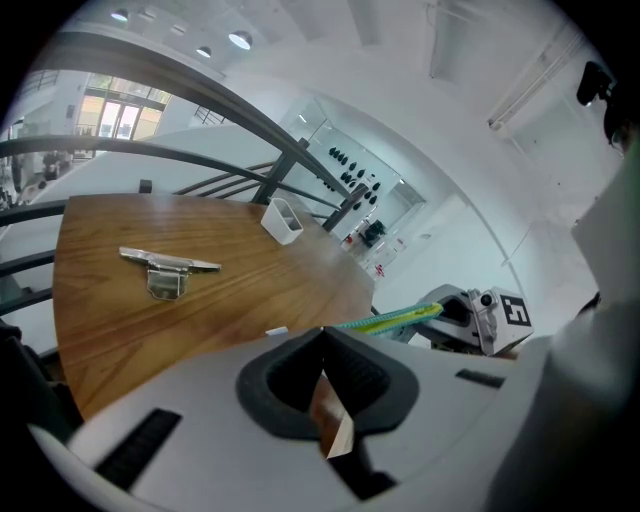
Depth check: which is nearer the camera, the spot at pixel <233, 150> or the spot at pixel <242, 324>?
The spot at pixel <242, 324> is closest.
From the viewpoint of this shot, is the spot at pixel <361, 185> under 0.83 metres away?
nope
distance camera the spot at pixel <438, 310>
It's 0.13 metres away.
